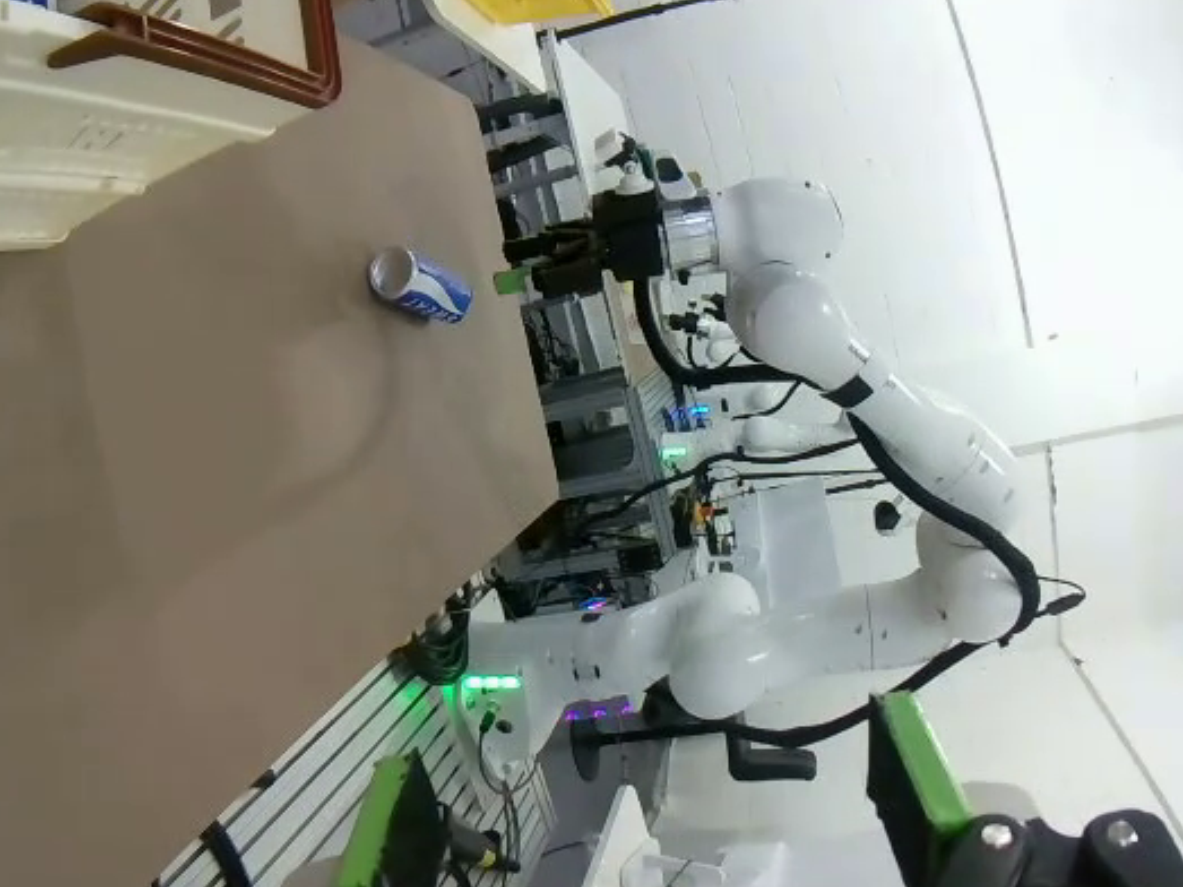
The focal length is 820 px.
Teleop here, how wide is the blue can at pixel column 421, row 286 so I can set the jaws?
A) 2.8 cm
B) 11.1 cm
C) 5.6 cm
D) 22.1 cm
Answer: C
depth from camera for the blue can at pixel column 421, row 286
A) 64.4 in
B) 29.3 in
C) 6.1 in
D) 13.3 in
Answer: B
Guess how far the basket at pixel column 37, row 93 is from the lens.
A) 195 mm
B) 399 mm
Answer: A
